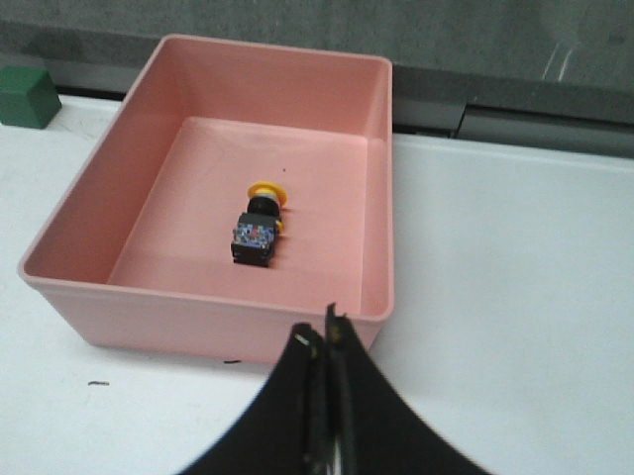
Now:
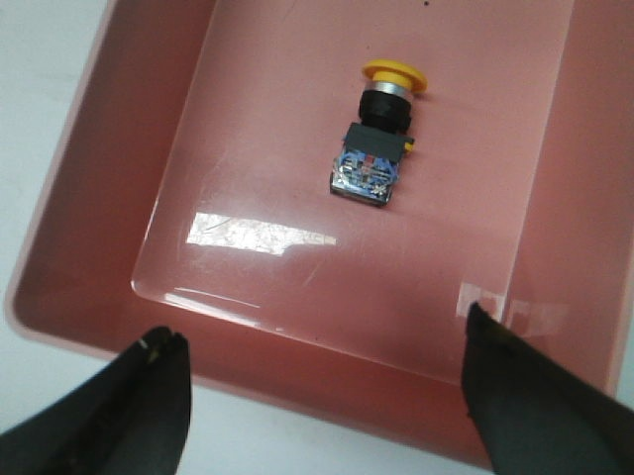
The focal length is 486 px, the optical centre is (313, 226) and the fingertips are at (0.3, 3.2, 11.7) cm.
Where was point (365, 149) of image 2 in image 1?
[251, 223]
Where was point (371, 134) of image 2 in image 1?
[255, 216]
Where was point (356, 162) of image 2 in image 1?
[246, 231]
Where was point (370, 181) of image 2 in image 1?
[257, 239]
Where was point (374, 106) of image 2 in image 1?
[256, 203]
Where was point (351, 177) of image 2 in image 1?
[244, 239]
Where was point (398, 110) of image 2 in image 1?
[271, 205]
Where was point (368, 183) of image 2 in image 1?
[255, 240]
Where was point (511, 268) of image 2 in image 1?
[359, 293]
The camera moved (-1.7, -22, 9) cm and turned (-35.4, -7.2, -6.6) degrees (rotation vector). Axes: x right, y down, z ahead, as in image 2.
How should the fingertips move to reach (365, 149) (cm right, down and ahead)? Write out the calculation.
Match in image 1: (251, 223)
Lens distortion: small
Without the rotation = (251, 223) rotated by (35.4, 7.2, 6.6) degrees = (329, -128)
Parallax in y = -128 - 149 = -277 px
Pixels from centre = -128 - 226 = -354 px
Depth = (focal length × move down - pixels from centre × move ahead) / parallax = (486 × (-22) - (-354) × 9) / (-277) = (-10692 - (-3186)) / (-277) = -7506 / (-277) = 27.1 cm
Right of the camera = (x - centre x) × depth / focal length = (365 - 313) × 27.1 / 486 = 2.9 cm
Down from the camera = (y - centre y) × depth / focal length = (149 - 226) × 27.1 / 486 = -4.3 cm
Offset = (right, down, depth) - fingertips = (2.9, -4.3, 27.1) - (0.3, 3.2, 11.7) = (2.6, -7.5, 15.4) cm
If I closed now, would that point be between the fingertips? no
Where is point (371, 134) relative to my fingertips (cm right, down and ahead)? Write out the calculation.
Match in image 1: (255, 216)
Lens distortion: small
Without the rotation = (255, 216) rotated by (35.4, 7.2, 6.6) degrees = (334, -138)
Parallax in y = -138 - 134 = -272 px
Pixels from centre = -138 - 226 = -364 px
Depth = (focal length × move down - pixels from centre × move ahead) / parallax = (486 × (-22) - (-364) × 9) / (-272) = (-10692 - (-3276)) / (-272) = -7416 / (-272) = 27.3 cm
Right of the camera = (x - centre x) × depth / focal length = (371 - 313) × 27.3 / 486 = 3.3 cm
Down from the camera = (y - centre y) × depth / focal length = (134 - 226) × 27.3 / 486 = -5.2 cm
Offset = (right, down, depth) - fingertips = (3.3, -5.2, 27.3) - (0.3, 3.2, 11.7) = (3.0, -8.4, 15.6) cm
If I closed now, would that point be between the fingertips? no
